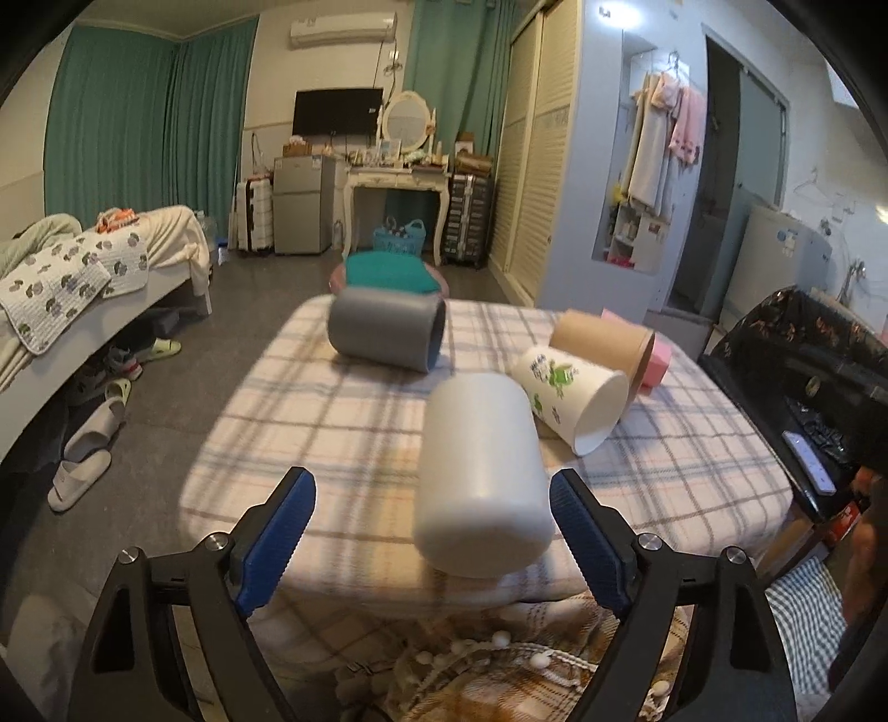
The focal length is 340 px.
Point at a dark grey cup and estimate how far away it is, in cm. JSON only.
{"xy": [383, 327], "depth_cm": 29.3}
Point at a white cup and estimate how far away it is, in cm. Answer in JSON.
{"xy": [578, 397], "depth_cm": 22.4}
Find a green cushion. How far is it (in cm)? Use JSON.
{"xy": [374, 269], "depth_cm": 71.8}
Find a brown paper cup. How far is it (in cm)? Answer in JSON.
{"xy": [615, 344], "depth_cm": 25.8}
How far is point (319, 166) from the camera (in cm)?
206.4
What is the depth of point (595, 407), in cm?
23.8
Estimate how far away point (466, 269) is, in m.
2.463
